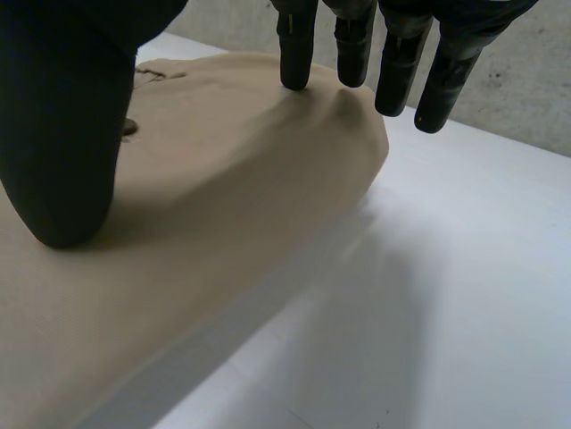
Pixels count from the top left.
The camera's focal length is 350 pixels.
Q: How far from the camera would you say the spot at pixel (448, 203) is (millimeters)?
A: Approximately 346 mm.
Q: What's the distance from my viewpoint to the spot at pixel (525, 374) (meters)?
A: 0.217 m.
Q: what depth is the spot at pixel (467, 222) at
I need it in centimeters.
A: The camera is 32.5 cm from the spot at pixel (467, 222).
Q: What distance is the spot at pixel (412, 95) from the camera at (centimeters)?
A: It's 57.1 cm away.
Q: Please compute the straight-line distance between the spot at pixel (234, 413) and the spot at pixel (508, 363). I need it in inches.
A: 6.8 in
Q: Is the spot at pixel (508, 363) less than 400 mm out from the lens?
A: yes
